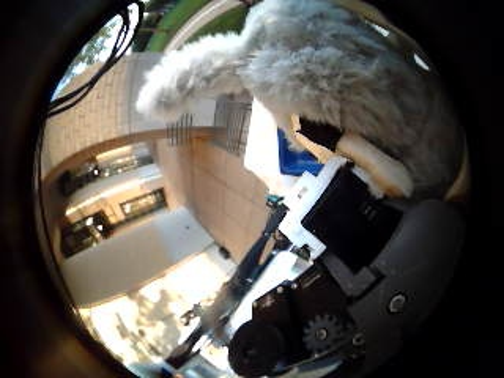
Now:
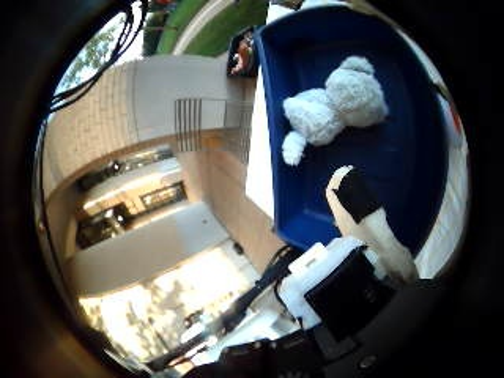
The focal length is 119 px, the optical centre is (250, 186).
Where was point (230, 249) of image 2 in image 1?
[216, 254]
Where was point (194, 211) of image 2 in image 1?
[176, 217]
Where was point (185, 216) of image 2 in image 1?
[166, 223]
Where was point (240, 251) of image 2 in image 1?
[226, 255]
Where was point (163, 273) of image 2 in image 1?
[148, 282]
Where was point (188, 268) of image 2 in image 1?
[173, 276]
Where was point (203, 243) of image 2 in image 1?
[188, 249]
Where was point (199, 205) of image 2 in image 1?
[180, 211]
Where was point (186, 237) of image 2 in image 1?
[169, 243]
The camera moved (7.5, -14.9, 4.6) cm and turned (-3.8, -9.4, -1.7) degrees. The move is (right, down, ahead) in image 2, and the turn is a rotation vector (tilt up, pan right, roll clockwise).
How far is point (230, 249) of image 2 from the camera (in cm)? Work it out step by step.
Same point in image 1: (216, 254)
Lens distortion: too large to triangulate
Depth by eye ≈ 297.1 cm
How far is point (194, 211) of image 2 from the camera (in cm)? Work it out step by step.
Same point in image 1: (176, 217)
Lens distortion: too large to triangulate
Depth by eye ≈ 391.1 cm
